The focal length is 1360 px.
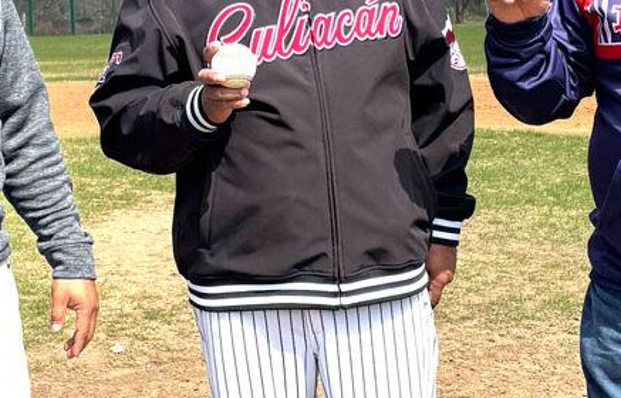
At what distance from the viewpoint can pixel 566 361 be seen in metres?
6.02

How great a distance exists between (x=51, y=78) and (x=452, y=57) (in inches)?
990

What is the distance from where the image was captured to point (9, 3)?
2.96 metres

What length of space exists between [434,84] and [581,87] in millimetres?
328

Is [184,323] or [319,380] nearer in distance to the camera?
[319,380]

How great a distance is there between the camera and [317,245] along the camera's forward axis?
111 inches

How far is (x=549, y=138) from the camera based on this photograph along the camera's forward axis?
14.4 meters

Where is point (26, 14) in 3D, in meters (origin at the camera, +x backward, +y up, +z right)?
(-53.58, 7.14, -11.05)

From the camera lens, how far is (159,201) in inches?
423

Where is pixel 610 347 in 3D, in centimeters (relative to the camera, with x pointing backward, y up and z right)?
(-277, -30, 62)

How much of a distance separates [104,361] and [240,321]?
3.48m

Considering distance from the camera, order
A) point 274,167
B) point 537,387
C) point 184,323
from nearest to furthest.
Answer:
point 274,167, point 537,387, point 184,323

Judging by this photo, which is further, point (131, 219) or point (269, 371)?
point (131, 219)

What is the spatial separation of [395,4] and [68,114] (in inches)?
652

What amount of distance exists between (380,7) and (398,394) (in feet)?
2.72

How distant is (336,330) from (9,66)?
35.6 inches

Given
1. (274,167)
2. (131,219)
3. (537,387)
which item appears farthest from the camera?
(131,219)

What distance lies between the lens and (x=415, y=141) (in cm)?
300

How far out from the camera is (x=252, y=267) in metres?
2.85

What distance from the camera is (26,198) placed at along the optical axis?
309 centimetres

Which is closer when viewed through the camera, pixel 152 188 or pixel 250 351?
pixel 250 351

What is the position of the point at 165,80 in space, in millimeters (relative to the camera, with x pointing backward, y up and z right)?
(-2943, 254, -311)

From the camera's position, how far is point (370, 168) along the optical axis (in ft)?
9.34
